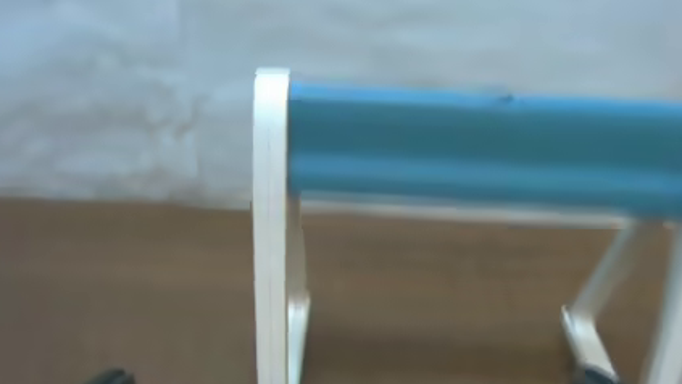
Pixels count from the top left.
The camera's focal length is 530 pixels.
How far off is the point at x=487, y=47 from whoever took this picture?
around 57.9 cm
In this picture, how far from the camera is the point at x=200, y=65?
around 60.0 cm
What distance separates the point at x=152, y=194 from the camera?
around 68.5 cm
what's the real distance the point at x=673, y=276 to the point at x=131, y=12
around 55.9 cm
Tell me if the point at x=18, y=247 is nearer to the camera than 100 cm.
yes
